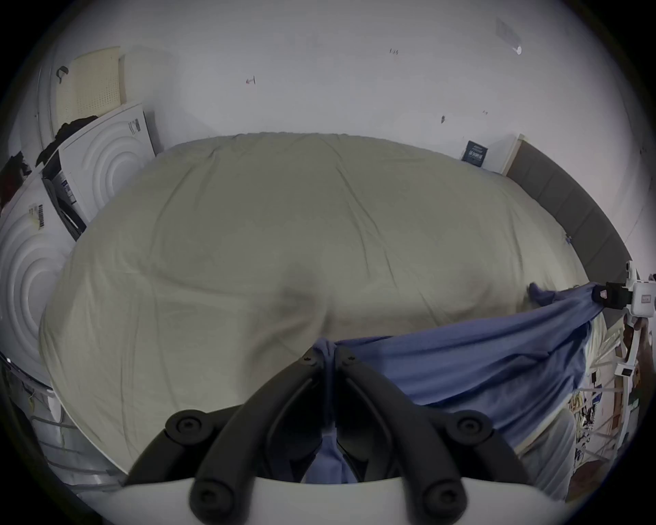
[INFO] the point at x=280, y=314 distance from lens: 0.235 m
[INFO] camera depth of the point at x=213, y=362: 0.188 m
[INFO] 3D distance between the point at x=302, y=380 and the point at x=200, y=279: 0.256 m
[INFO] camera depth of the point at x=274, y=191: 0.398 m
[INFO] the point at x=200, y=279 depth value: 0.253 m
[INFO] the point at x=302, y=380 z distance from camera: 0.074 m
